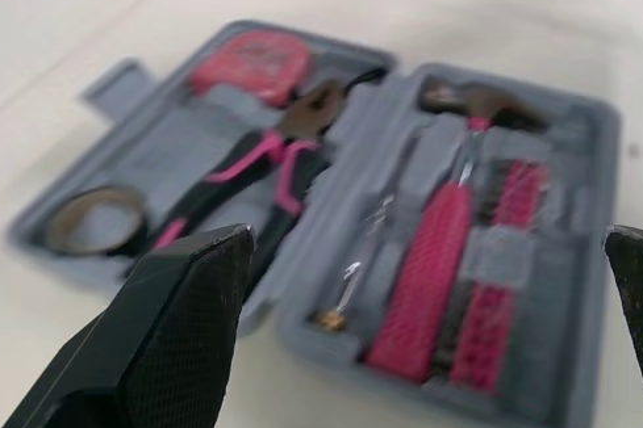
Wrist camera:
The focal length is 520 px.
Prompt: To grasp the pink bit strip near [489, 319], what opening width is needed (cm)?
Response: 1.7

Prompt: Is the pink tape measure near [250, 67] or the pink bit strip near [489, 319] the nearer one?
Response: pink bit strip

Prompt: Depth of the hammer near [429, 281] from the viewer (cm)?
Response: 21.1

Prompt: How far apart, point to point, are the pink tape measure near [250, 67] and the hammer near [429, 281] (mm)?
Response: 171

